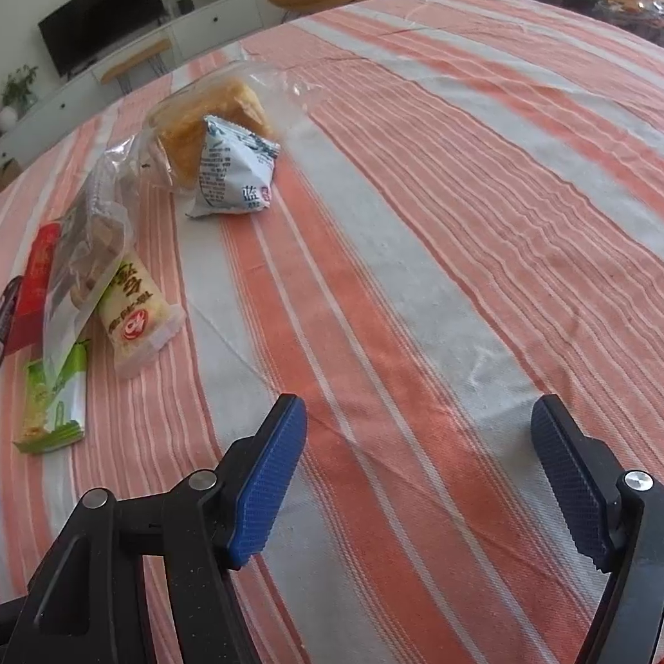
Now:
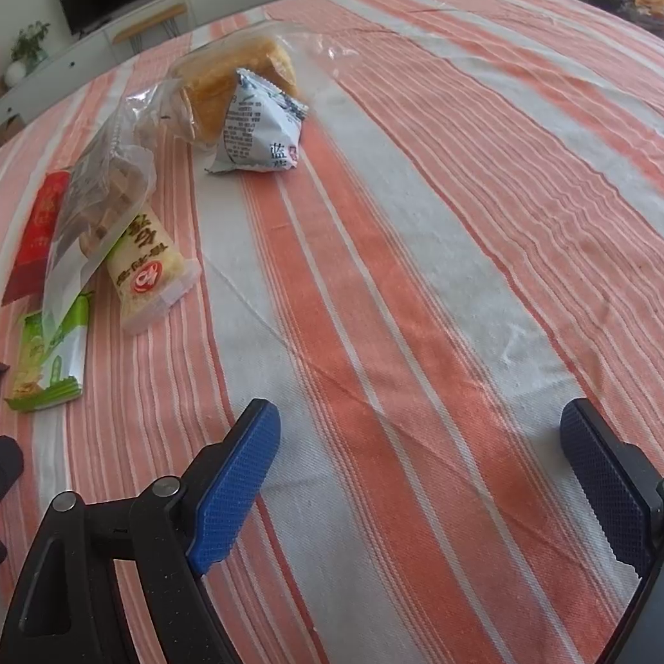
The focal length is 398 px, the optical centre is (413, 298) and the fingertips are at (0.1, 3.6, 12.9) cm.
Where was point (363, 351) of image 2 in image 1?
[336, 383]
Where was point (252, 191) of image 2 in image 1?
[230, 233]
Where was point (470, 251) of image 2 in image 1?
[436, 277]
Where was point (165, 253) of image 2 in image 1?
[150, 301]
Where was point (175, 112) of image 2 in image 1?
[155, 160]
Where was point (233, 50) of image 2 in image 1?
[204, 95]
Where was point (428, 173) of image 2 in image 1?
[395, 201]
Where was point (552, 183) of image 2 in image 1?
[519, 198]
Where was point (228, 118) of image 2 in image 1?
[201, 164]
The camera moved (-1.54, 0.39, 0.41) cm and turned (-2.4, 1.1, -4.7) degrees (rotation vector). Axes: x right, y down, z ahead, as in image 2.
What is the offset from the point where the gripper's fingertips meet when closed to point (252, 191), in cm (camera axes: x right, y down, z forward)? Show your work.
In image 1: (230, 233)
Lens distortion: too large to triangulate
Depth by eye ≈ 18.2 cm
Right of the camera ≈ -8.0 cm
Down from the camera ≈ -5.3 cm
Offset = (right, down, depth) - fingertips = (-8.0, -5.3, 18.2) - (0.1, 3.6, 12.9) = (-8.1, -8.9, 5.3) cm
Is that point where the fingertips would close? no
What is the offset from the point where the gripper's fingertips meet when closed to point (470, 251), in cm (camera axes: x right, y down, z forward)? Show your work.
In image 1: (436, 277)
Lens distortion: small
With the camera's turn undone = (436, 277) rotated by (2.4, -1.1, 4.7) degrees = (431, 262)
Shift in x = 431 - 470 = -39 px
Pixels from centre = 431 - 413 = 18 px
Depth = (focal length * move right - pixels from centre * move ahead) / shift = (398 * (-1.54) - 18 * 0.41) / (-39) = (-612.92 - 7.38) / (-39) = -620.3 / (-39) = 15.9 cm
Right of the camera = (x - centre x) * depth / focal length = (470 - 413) * 15.9 / 398 = 2.3 cm
Down from the camera = (y - centre y) * depth / focal length = (251 - 298) * 15.9 / 398 = -1.9 cm
Offset = (right, down, depth) - fingertips = (2.3, -1.9, 15.9) - (0.1, 3.6, 12.9) = (2.2, -5.5, 3.0) cm
Is that point where the fingertips would close? no
